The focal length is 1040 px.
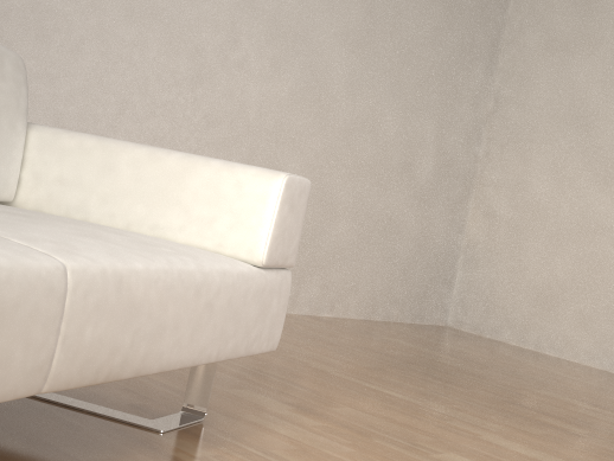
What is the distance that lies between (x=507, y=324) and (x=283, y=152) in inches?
63.5

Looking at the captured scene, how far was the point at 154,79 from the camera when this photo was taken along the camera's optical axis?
4.12m

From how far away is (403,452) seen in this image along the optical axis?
245 cm

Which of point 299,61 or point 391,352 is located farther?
point 299,61

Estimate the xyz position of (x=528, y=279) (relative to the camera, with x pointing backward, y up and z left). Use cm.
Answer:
(-535, -25, -115)

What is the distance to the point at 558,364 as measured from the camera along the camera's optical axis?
4868 mm

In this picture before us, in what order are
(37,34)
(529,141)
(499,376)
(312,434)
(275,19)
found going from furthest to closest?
(529,141), (275,19), (499,376), (37,34), (312,434)

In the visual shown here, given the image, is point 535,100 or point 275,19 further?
point 535,100

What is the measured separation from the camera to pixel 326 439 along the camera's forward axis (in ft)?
8.00

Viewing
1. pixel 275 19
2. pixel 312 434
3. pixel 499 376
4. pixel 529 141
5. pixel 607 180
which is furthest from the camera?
pixel 529 141

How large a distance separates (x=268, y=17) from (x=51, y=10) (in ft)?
3.34

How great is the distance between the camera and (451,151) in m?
5.47

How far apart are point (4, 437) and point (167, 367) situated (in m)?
0.35

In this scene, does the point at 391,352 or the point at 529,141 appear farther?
the point at 529,141

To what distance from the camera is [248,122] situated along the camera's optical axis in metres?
4.48

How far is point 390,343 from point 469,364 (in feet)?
1.24

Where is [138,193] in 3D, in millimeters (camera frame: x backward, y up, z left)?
(-2271, 81, 359)

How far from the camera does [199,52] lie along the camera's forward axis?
13.9 ft

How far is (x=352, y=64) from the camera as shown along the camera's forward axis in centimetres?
485

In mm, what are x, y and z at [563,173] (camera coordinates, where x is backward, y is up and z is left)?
(-5262, 292, -1325)

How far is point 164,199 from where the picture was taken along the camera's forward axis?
7.38ft

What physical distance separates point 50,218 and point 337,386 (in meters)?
1.37

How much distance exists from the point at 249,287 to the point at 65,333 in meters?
0.62
